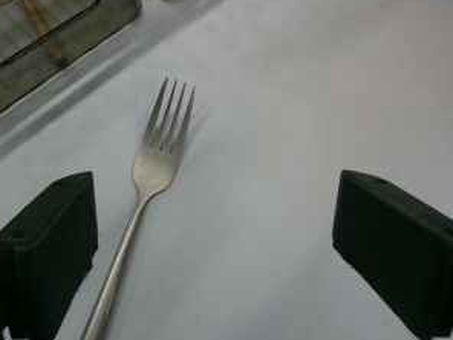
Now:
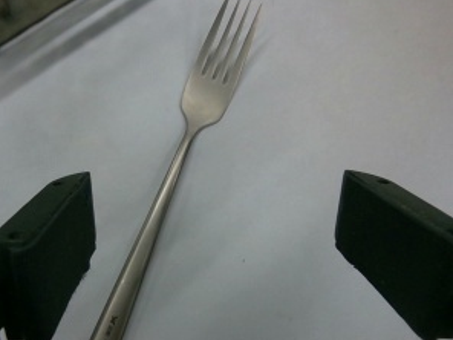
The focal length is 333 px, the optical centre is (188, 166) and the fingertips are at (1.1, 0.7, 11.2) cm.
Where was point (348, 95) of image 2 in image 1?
[284, 154]
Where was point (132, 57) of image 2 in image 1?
[87, 136]
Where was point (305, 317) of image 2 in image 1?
out of view
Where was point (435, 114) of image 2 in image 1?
[364, 164]
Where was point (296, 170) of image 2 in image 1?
[241, 227]
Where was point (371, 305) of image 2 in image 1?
out of view
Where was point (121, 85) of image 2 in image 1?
[78, 162]
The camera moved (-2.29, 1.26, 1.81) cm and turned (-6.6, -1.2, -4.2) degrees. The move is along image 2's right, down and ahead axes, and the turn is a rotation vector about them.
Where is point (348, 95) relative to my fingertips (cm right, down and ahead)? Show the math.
Match in image 1: (284, 154)
Lens distortion: small
With the camera's turn undone = (284, 154) rotated by (6.6, 1.2, 4.2) degrees = (295, 123)
Parallax in x = 295 - 348 = -53 px
Pixels from centre = 295 - 188 = 107 px
Depth = (focal length * move right - pixels from centre * move ahead) / parallax = (333 * (-2.29) - 107 * 1.81) / (-53) = (-762.57 - 193.67) / (-53) = -956.24 / (-53) = 18.0 cm
Right of the camera = (x - centre x) * depth / focal length = (348 - 188) * 18.0 / 333 = 8.6 cm
Down from the camera = (y - centre y) * depth / focal length = (95 - 166) * 18.0 / 333 = -3.8 cm
Offset = (right, down, depth) - fingertips = (8.6, -3.8, 18.0) - (1.1, 0.7, 11.2) = (7.5, -4.5, 6.8) cm
If I closed now, would that point be between the fingertips? no
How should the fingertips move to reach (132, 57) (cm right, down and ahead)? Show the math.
Match in image 1: (87, 136)
Lens distortion: small
With the camera's turn undone = (87, 136) rotated by (6.6, 1.2, 4.2) degrees = (97, 90)
Parallax in x = 97 - 132 = -35 px
Pixels from centre = 97 - 188 = -91 px
Depth = (focal length * move right - pixels from centre * move ahead) / parallax = (333 * (-2.29) - (-91) * 1.81) / (-35) = (-762.57 - (-164.71)) / (-35) = -597.86 / (-35) = 17.1 cm
Right of the camera = (x - centre x) * depth / focal length = (132 - 188) * 17.1 / 333 = -2.9 cm
Down from the camera = (y - centre y) * depth / focal length = (57 - 166) * 17.1 / 333 = -5.6 cm
Offset = (right, down, depth) - fingertips = (-2.9, -5.6, 17.1) - (1.1, 0.7, 11.2) = (-4.0, -6.3, 5.9) cm
If I closed now, would that point be between the fingertips? no
